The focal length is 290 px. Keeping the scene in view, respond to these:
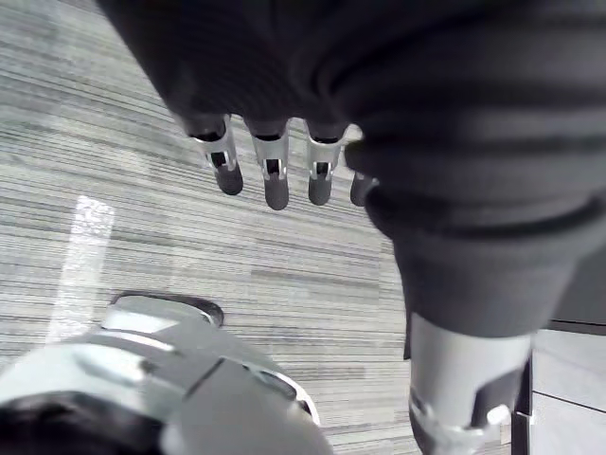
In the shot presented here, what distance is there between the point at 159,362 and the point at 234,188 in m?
0.135

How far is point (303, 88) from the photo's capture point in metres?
0.079

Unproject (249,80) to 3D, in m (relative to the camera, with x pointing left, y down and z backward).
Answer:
(0.018, -0.045, -0.083)

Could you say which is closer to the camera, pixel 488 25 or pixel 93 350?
pixel 488 25

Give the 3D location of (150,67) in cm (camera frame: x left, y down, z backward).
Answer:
(4.7, -4.9, -8.4)

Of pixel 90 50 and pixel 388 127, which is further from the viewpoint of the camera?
pixel 90 50

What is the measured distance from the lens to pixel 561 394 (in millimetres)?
846

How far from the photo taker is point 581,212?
53 millimetres

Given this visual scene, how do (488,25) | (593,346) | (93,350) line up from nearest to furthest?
(488,25) → (93,350) → (593,346)

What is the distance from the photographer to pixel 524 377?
910 mm

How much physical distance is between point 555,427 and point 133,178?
4.212 ft

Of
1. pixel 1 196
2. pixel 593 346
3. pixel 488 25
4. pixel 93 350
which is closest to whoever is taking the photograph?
pixel 488 25

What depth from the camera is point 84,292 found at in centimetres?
46.3

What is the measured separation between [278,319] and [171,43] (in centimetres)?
55.9

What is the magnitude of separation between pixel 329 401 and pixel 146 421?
1.761ft

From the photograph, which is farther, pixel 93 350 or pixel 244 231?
pixel 244 231

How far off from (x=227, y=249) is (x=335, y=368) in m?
0.348

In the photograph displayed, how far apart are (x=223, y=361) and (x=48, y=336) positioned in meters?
0.394

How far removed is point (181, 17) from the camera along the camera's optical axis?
65 mm

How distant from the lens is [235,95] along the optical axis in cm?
9.2

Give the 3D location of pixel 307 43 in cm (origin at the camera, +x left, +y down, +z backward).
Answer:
(0.1, -4.2, -6.2)

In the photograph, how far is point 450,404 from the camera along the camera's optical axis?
80mm

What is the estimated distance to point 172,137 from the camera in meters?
0.536
